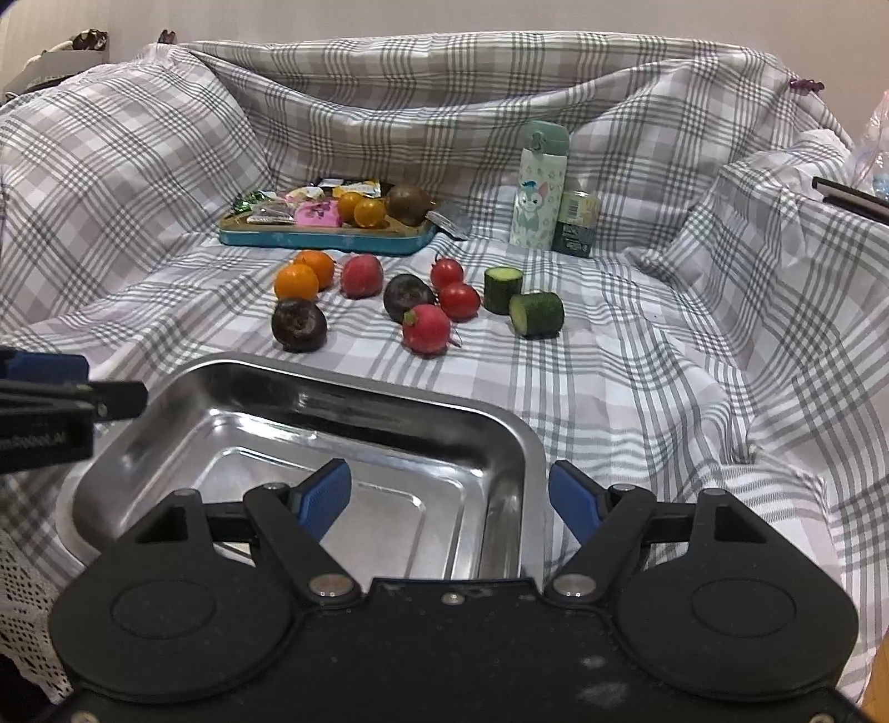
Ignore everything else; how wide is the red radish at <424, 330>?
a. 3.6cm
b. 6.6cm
a

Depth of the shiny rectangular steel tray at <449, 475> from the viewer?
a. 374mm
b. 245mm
b

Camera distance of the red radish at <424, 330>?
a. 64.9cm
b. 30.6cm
b

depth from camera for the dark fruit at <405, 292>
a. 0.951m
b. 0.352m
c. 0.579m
b

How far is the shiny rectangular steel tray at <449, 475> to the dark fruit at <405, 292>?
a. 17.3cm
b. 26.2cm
a

